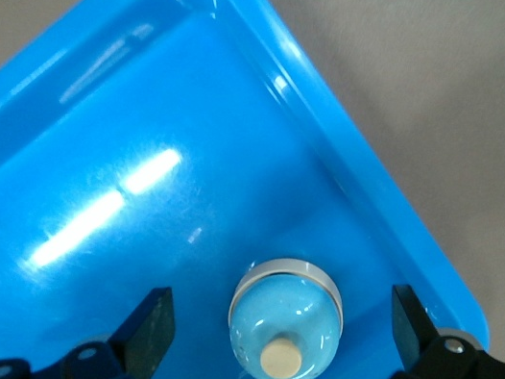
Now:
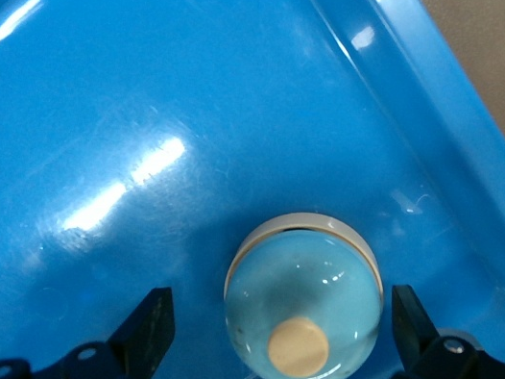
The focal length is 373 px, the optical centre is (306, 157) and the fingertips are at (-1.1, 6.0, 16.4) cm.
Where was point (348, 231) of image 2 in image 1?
[317, 272]
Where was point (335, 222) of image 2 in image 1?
[308, 266]
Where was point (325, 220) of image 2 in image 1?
[302, 265]
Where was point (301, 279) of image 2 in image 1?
[282, 311]
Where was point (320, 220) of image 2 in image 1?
[297, 266]
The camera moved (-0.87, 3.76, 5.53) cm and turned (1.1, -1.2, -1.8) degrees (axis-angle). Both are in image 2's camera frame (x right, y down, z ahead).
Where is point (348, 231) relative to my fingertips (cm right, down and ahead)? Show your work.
Match in image 1: (317, 272)
Lens distortion: small
Corrected for the turn = (317, 272) rotated by (-1.1, 1.2, 1.8) degrees = (321, 280)
Shift in y = 280 − 231 = 49 px
Pixels from centre = 280 − 157 = 123 px
Depth = (focal length × move down − pixels from centre × move ahead) / shift = (373 × 3.76 − 123 × 5.53) / 49 = (1402.48 − 680.19) / 49 = 722.29 / 49 = 14.7 cm
Right of the camera = (x − centre x) × depth / focal length = (348 − 306) × 14.7 / 373 = 1.7 cm
Down from the camera = (y − centre y) × depth / focal length = (231 − 157) × 14.7 / 373 = 2.9 cm
Offset = (right, down, depth) − fingertips = (1.7, 2.9, 14.7) − (-1.1, 6.0, 16.4) = (2.8, -3.1, -1.7) cm
Between the fingers? no
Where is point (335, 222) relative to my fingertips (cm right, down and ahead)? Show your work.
Match in image 1: (308, 266)
Lens distortion: small
Corrected for the turn = (308, 266) rotated by (-1.1, 1.2, 1.8) degrees = (312, 274)
Shift in y = 274 − 222 = 52 px
Pixels from centre = 274 − 157 = 117 px
Depth = (focal length × move down − pixels from centre × move ahead) / shift = (373 × 3.76 − 117 × 5.53) / 52 = (1402.48 − 647.01) / 52 = 755.47 / 52 = 14.5 cm
Right of the camera = (x − centre x) × depth / focal length = (335 − 306) × 14.5 / 373 = 1.1 cm
Down from the camera = (y − centre y) × depth / focal length = (222 − 157) × 14.5 / 373 = 2.5 cm
Offset = (right, down, depth) − fingertips = (1.1, 2.5, 14.5) − (-1.1, 6.0, 16.4) = (2.2, -3.5, -1.9) cm
Between the fingers? no
